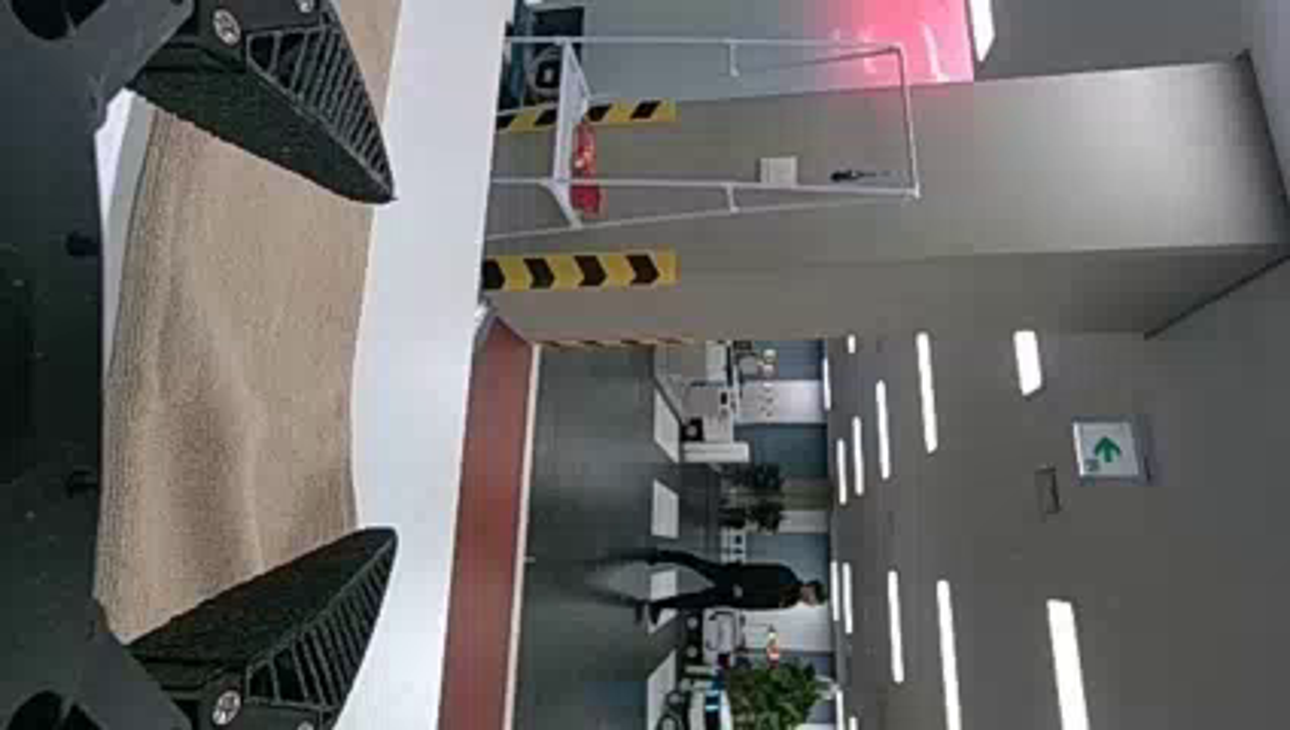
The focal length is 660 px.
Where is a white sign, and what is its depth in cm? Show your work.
Location: (1108, 457)
Endpoints: (1078, 450), (1139, 450)
Span in pixels = 1139 − 1078 = 61 px
Physical span ≈ 23.8 cm
Distance = focal length × physical span ÷ span in pixels = 660 × 23.8 ÷ 61 = 257.5 cm
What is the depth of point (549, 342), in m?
3.136
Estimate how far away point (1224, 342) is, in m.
2.287
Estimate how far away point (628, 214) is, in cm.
234.9
